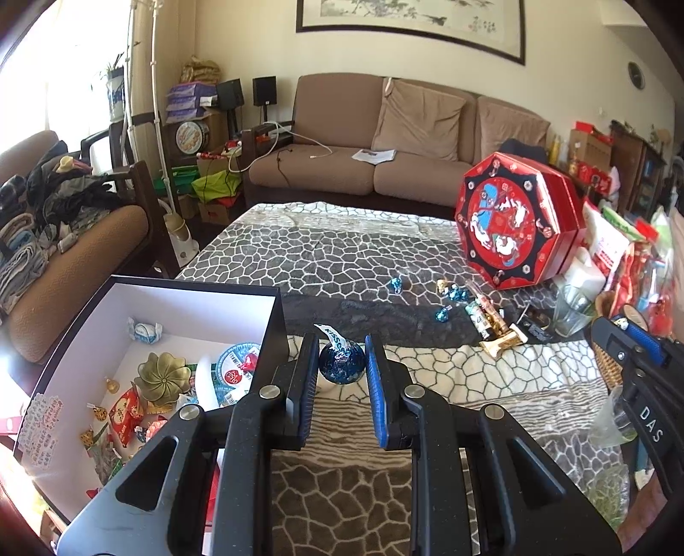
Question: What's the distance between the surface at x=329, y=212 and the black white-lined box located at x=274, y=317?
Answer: ~504 mm

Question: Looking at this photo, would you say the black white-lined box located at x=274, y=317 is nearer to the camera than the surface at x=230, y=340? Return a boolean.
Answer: True

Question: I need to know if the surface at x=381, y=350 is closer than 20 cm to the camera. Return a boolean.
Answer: True

